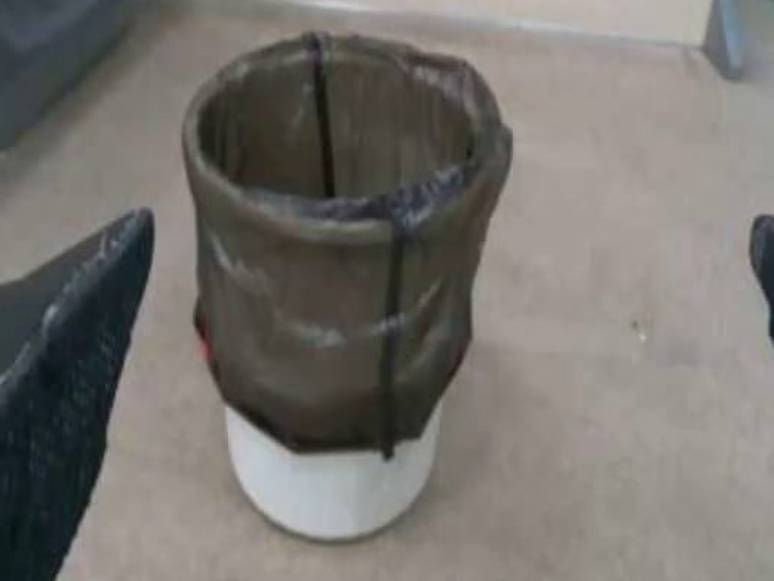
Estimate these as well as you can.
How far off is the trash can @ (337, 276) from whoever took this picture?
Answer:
Approximately 47.8 cm.
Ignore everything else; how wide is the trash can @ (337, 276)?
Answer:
The trash can @ (337, 276): about 21.6 cm.
